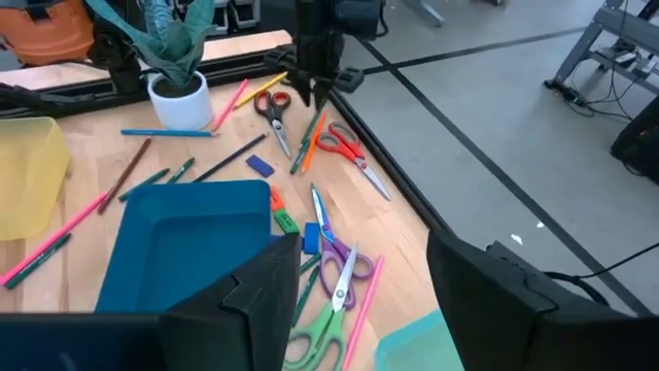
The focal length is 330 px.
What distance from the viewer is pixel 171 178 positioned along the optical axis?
1.746 ft

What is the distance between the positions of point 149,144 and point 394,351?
0.51 meters

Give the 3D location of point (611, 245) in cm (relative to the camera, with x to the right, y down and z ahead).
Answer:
(133.1, 27.8, 157.2)

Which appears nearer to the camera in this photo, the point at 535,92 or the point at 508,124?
the point at 508,124

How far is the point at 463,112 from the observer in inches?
83.66

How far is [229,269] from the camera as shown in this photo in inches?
17.66

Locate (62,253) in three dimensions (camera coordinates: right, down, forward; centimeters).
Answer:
(-36.2, 8.8, 44.4)

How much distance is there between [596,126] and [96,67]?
267.4 centimetres

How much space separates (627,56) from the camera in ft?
7.33

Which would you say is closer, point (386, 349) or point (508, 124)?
point (386, 349)

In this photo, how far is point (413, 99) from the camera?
217.5cm

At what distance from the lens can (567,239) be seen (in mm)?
1568

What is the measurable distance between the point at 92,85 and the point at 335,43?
474 millimetres

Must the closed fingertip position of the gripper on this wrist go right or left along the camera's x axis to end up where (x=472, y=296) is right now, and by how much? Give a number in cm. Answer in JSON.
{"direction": "right", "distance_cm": 2.3}

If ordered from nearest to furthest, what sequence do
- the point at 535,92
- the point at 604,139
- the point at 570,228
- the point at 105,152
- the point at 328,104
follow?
1. the point at 105,152
2. the point at 328,104
3. the point at 570,228
4. the point at 604,139
5. the point at 535,92

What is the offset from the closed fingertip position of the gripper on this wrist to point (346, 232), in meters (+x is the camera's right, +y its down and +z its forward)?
(0.012, 0.049, 0.393)

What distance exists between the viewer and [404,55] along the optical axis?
99.23 inches

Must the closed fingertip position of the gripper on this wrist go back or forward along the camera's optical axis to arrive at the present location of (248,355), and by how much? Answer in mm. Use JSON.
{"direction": "back", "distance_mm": 49}

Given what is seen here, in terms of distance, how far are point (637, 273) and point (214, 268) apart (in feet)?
6.16

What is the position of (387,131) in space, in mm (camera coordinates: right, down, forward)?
(328, -326, 1949)

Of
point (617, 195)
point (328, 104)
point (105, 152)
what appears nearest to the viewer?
point (105, 152)

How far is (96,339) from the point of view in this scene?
0.115 feet

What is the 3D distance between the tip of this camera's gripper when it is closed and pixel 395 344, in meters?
0.33

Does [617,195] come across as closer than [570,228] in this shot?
No

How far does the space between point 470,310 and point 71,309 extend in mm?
486

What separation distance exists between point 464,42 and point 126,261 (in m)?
2.98

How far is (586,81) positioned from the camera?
2437 millimetres
